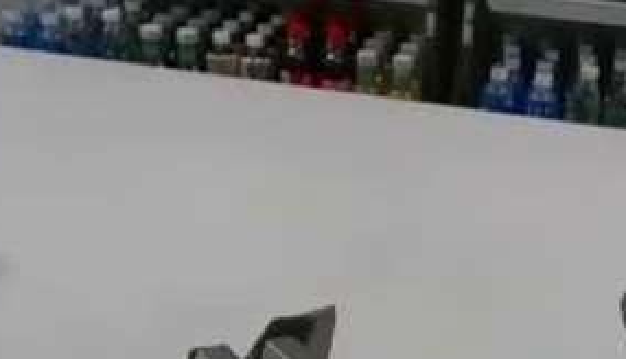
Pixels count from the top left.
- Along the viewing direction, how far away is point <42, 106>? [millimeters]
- 621 millimeters
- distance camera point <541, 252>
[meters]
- 0.426 meters
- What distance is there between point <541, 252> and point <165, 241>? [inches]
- 8.8 inches
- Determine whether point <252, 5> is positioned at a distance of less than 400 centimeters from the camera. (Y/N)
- Y
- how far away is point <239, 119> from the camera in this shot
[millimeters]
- 593 millimeters
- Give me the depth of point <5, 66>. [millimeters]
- 690 millimeters
